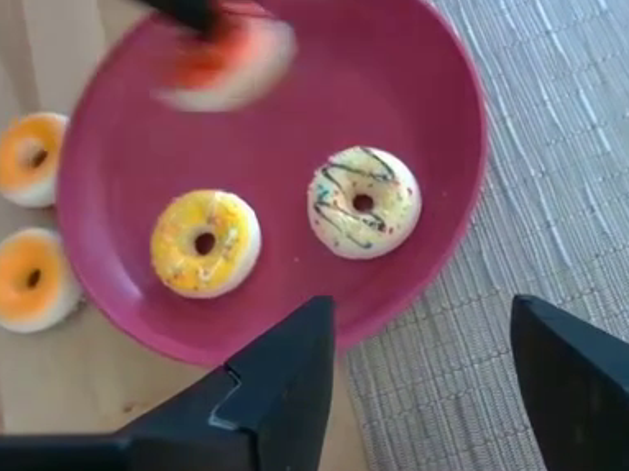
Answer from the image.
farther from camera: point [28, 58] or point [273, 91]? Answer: Point [28, 58].
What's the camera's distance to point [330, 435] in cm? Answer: Around 22.3 centimetres.
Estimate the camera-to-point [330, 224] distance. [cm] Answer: Around 22.1 centimetres.
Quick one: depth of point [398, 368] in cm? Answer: Around 22.3 centimetres.
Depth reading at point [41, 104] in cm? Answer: Around 31.7 centimetres.
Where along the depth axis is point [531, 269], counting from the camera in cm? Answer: Around 21.8 centimetres.
